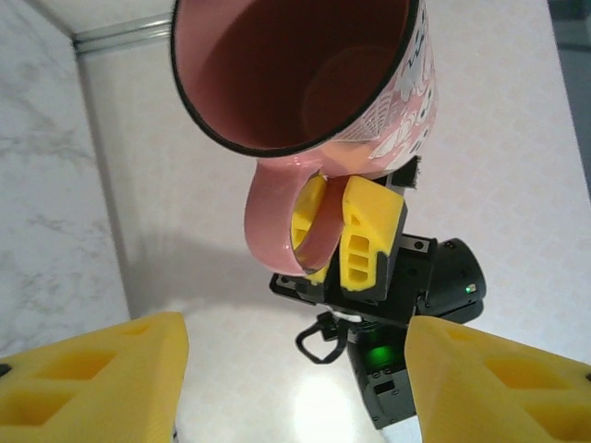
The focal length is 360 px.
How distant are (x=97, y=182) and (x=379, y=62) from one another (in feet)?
1.959

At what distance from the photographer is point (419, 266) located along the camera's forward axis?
8.81 inches

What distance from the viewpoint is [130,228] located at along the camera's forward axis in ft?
2.391

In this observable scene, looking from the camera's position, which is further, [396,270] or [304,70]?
[396,270]

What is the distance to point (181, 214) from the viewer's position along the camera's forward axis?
2.389 ft

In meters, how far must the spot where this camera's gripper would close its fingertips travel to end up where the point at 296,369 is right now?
0.688

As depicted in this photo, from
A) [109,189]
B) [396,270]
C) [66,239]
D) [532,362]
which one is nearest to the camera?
[532,362]

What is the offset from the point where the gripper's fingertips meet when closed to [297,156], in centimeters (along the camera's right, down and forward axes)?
(0.0, -5.0, 2.0)

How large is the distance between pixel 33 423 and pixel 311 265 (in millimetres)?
101

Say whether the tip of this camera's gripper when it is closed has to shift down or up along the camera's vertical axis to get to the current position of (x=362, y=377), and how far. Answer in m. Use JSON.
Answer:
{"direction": "down", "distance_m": 0.107}

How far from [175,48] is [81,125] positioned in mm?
602

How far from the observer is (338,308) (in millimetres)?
222

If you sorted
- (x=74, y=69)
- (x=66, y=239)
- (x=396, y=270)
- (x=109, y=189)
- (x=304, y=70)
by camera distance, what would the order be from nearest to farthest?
(x=304, y=70), (x=396, y=270), (x=66, y=239), (x=74, y=69), (x=109, y=189)

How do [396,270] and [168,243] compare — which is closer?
[396,270]

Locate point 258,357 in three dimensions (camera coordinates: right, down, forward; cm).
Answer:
(-7.3, 27.8, 72.7)

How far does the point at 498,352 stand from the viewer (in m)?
0.071

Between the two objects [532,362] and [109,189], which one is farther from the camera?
[109,189]

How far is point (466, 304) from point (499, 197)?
0.526 meters

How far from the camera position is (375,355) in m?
0.308

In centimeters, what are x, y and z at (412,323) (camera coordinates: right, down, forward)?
(3.0, 2.6, 9.2)

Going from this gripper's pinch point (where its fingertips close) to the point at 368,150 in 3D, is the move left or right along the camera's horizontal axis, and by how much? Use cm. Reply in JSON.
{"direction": "right", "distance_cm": 2.7}

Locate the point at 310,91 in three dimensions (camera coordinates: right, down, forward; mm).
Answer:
(9, -72, 203)

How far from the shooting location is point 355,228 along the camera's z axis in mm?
171

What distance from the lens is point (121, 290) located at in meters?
0.636

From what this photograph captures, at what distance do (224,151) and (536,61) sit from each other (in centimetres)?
66.1

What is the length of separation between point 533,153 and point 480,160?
110 mm

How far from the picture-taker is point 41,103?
0.522 m
